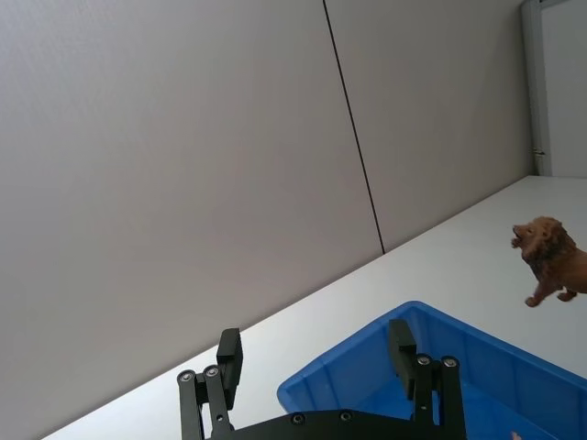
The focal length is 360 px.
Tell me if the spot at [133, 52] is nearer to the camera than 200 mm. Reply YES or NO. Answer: NO
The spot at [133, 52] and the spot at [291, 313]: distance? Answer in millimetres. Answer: 408
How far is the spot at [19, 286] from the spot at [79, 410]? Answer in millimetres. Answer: 176
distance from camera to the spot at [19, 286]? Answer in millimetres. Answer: 397
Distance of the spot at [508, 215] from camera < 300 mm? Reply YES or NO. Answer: NO
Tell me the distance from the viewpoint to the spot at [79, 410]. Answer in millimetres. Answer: 448
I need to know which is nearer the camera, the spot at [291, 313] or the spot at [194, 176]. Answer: spot at [194, 176]
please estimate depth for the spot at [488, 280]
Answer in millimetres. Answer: 495
